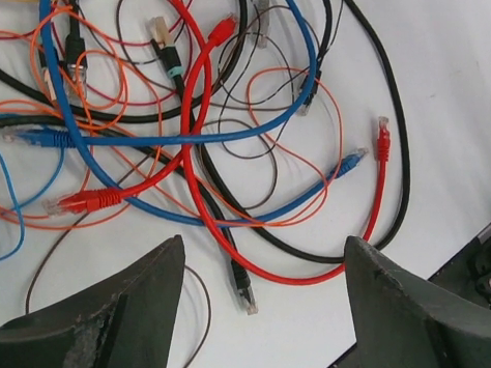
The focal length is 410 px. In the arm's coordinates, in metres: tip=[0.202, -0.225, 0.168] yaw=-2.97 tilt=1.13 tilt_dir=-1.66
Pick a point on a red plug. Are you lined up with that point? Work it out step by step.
Red plug: at (224, 31)
Where the gripper would land if lowered straight down: (161, 259)
Gap right in the image ~ 0.038 m
Gap up in the image ~ 0.176 m
Image right, in the arm's axes = (cos(yaw), sin(yaw)) = (cos(-2.97), sin(-2.97)) = (-0.985, -0.171)
Image up, in the arm's axes = (-sin(yaw), cos(yaw)) = (0.171, -0.985)
Move = gap right * image right + gap up * image up = 0.038 * (-0.985, -0.171) + 0.176 * (0.171, -0.985) = (-0.007, -0.180) m
Goal = tip + move = (0.202, -0.225) + (-0.007, -0.180) = (0.195, -0.405) m
Length of the move = sqrt((-0.007)**2 + (-0.180)**2) = 0.180 m
Lined up (within 0.02 m)? 0.180 >= 0.02, so no
